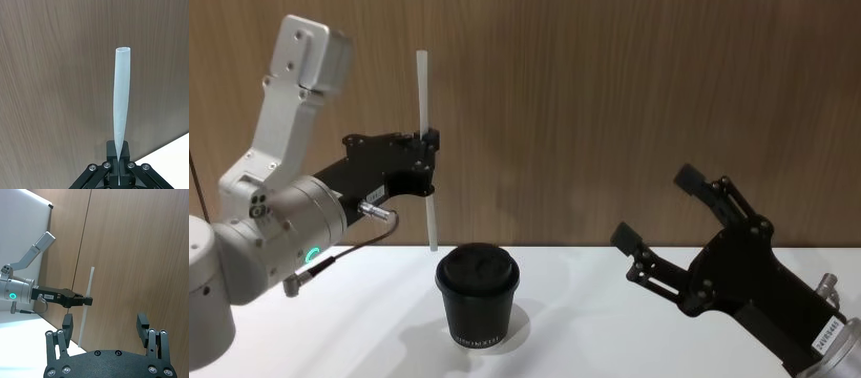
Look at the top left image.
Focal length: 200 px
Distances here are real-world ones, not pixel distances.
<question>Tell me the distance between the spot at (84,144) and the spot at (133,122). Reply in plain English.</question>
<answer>I'd say 0.119 m.</answer>
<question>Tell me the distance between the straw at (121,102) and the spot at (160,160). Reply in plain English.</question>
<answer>I'd say 0.403 m.</answer>
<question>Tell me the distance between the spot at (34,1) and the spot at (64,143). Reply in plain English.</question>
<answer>I'd say 0.231 m.</answer>
